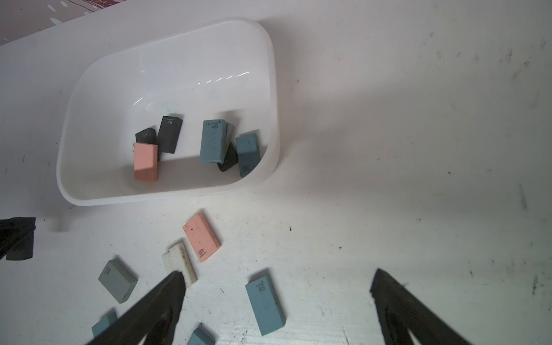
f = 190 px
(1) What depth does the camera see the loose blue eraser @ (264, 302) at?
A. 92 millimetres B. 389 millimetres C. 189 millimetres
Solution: C
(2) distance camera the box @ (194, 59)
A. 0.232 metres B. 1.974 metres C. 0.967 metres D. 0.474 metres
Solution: A
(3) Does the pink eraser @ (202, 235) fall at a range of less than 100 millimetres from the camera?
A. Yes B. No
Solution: B
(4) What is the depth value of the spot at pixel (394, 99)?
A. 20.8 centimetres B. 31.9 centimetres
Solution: A
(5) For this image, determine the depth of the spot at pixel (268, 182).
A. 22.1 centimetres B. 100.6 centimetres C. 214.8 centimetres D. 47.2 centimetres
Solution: A
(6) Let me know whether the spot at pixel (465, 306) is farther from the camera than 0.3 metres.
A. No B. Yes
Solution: A
